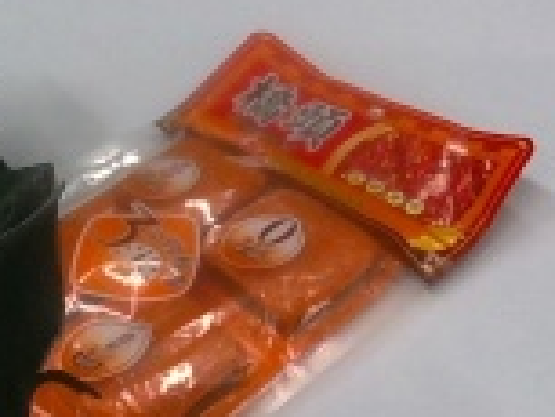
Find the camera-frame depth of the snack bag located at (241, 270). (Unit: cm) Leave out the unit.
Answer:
32.0
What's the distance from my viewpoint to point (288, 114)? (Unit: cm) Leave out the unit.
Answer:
39.0
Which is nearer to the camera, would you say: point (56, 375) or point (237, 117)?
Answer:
point (56, 375)
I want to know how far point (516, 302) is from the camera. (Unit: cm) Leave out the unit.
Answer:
32.7
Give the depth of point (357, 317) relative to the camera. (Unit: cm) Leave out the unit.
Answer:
32.7
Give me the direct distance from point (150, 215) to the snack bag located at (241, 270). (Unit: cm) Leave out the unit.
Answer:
5.1
